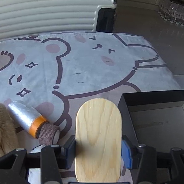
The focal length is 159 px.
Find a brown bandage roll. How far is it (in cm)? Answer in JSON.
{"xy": [49, 134], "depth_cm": 26.0}
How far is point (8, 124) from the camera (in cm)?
25.7
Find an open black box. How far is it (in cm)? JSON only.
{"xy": [162, 128], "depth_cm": 34.0}
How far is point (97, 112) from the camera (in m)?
0.144
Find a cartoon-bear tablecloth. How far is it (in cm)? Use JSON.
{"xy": [67, 66], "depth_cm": 42.5}
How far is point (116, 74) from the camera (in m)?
0.426
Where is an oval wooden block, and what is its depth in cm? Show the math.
Position in the image: (98, 138)
Edge pixels: (75, 140), (121, 140)
Apparent span = 121 - 75 = 46 px
True span ~ 4.2 cm
Distance from the camera = focal length * true span / apparent span = 159 * 4.2 / 46 = 14.5 cm
